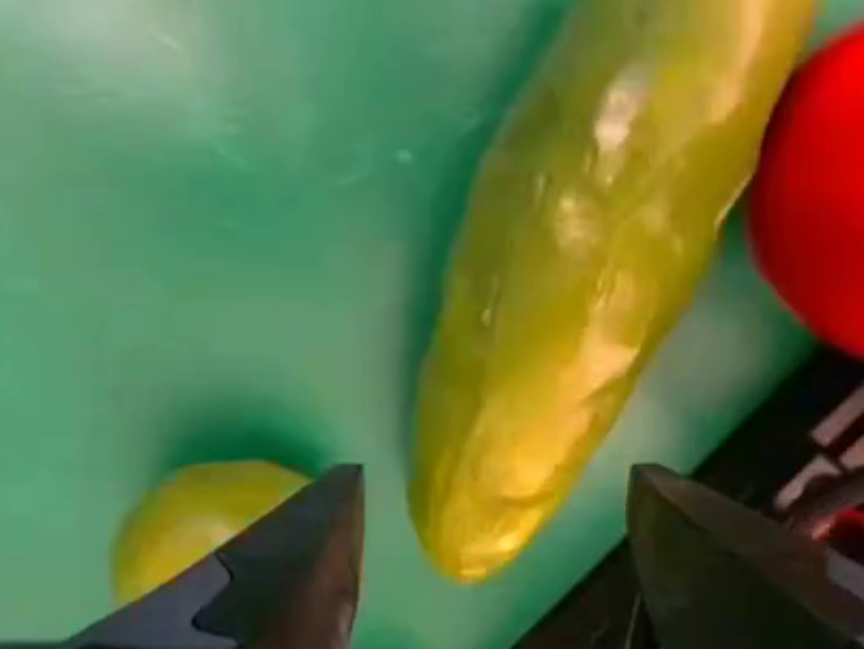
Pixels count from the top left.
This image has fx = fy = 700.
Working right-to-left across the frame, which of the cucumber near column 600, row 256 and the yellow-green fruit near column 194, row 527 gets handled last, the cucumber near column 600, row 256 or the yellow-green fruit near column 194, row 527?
the yellow-green fruit

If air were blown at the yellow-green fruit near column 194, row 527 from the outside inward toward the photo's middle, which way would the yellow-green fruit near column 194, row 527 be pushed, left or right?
right

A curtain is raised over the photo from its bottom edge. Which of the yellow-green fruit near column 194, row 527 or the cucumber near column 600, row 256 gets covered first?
the yellow-green fruit

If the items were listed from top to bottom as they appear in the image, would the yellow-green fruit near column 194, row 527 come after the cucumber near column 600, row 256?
yes

